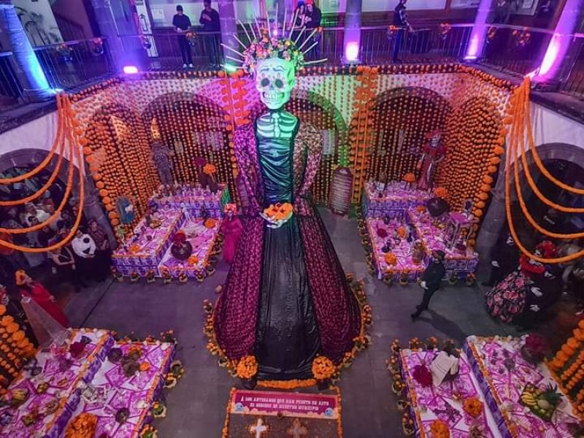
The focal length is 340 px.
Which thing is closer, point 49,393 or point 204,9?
point 49,393

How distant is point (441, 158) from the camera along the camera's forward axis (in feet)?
28.0

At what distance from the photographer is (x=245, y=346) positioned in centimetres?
508

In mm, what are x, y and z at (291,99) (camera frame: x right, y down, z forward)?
(-10, -3125, 8898)

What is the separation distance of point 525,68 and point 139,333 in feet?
31.1

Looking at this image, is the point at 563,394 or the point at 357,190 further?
the point at 357,190

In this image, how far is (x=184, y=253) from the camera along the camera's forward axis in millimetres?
7672

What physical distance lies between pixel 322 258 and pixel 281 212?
1141mm

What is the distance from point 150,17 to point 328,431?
12.7 m

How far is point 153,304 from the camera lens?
7008 mm

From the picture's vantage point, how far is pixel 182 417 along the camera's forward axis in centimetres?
503

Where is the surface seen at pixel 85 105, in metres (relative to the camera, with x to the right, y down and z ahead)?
(-4.44, -2.44, 7.31)

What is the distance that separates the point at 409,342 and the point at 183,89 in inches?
309

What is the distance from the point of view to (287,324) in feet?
15.7

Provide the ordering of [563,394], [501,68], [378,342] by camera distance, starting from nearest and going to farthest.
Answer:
1. [563,394]
2. [378,342]
3. [501,68]

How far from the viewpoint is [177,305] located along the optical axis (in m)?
6.95

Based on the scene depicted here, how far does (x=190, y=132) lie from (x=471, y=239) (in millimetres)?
7567

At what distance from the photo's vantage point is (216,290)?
7.11m

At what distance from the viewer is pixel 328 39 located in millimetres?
10461

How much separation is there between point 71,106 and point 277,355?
629 centimetres

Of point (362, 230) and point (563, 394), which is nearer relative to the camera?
point (563, 394)

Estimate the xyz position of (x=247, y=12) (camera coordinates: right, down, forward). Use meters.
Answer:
(-1.42, -6.62, 10.91)

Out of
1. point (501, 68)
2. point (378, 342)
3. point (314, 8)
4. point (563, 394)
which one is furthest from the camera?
point (314, 8)
